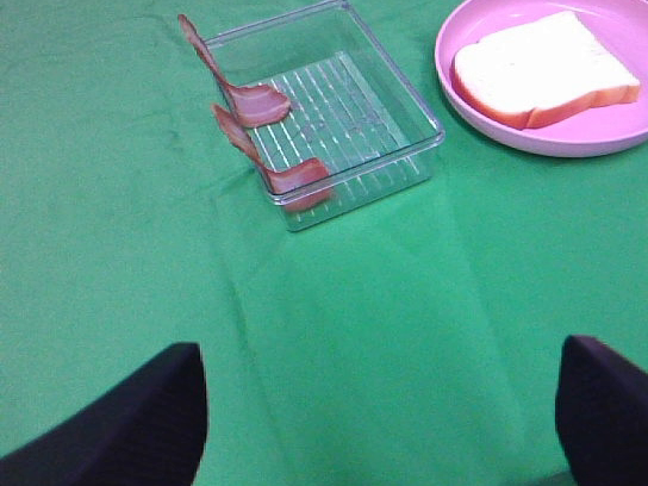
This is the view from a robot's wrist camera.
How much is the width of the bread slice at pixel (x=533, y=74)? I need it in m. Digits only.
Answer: 0.129
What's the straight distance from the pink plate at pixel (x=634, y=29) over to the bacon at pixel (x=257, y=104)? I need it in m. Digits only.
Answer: 0.337
